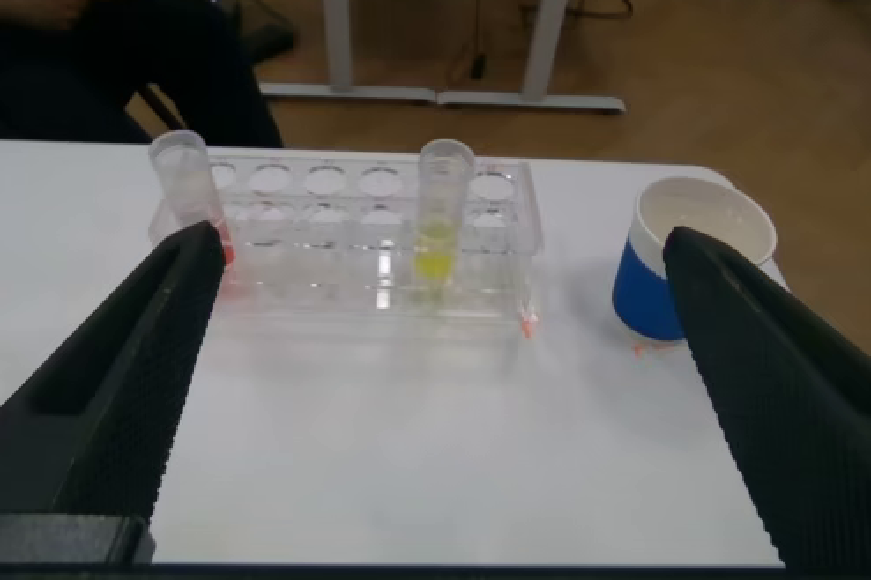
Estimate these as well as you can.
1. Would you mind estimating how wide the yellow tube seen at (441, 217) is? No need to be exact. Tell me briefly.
26 mm, roughly.
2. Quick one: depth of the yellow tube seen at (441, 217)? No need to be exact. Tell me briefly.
Its depth is about 335 mm.
